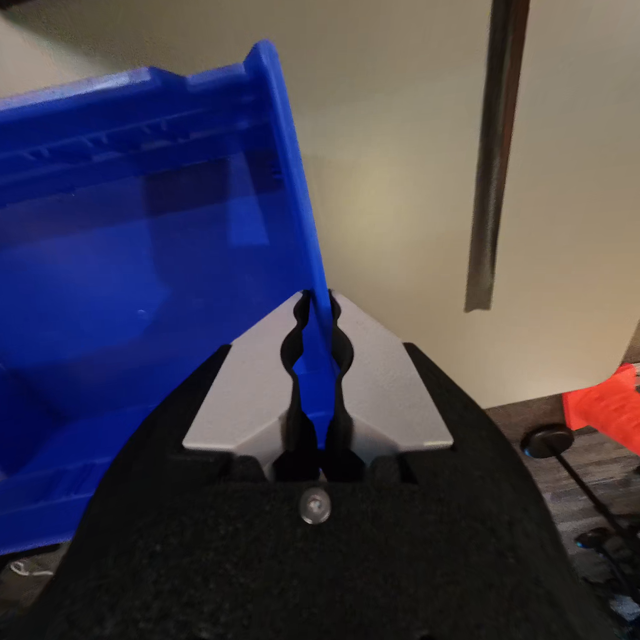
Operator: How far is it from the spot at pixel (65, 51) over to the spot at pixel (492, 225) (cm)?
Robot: 28.8cm
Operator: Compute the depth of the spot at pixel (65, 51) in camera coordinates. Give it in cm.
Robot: 14.5cm
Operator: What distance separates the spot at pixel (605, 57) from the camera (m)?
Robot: 0.167m
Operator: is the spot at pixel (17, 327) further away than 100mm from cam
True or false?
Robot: true
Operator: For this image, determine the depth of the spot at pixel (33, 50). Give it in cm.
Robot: 14.3cm
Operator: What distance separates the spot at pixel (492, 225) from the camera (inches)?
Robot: 8.3in
